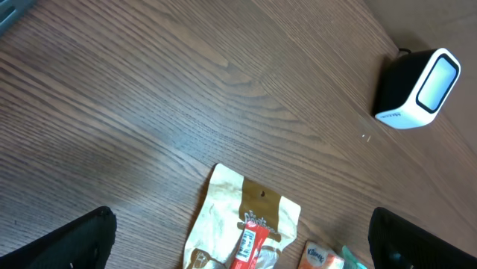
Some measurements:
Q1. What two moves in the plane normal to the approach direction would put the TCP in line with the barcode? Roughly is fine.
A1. 1 centimetre to the right / 16 centimetres down

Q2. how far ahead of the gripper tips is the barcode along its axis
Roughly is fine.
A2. About 11 centimetres

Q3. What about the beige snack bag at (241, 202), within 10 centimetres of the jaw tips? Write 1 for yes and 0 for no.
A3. 0

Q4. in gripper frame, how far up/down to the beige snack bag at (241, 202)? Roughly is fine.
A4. 12 centimetres down

